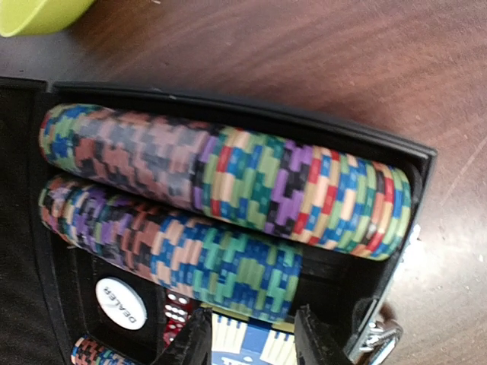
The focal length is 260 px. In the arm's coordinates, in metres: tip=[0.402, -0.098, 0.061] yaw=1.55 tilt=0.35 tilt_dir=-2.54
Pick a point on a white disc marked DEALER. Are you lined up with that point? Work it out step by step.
White disc marked DEALER: at (122, 302)
Spot straight below the gripper: (256, 313)
Offset right in the picture ≈ -0.109 m
Offset up in the picture ≈ -0.040 m, ignoring height (the point only appears above the landing spot because of the viewpoint)
Picture right, in the arm's axes = (cos(yaw), sin(yaw)) = (cos(1.55), sin(1.55)) = (0.021, 1.000)
Picture up, in the arm's axes = (-sin(yaw), cos(yaw)) = (-1.000, 0.021)
Move = offset right * picture right + offset up * picture up = -0.109 * (0.021, 1.000) + (-0.040) * (-1.000, 0.021) = (0.038, -0.110) m
Goal = tip + move = (0.402, -0.098) + (0.038, -0.110) = (0.440, -0.208) m
Length of the move = sqrt(0.038^2 + (-0.110)^2) = 0.116 m
Lined up (within 0.02 m)? 0.116 >= 0.02, so no
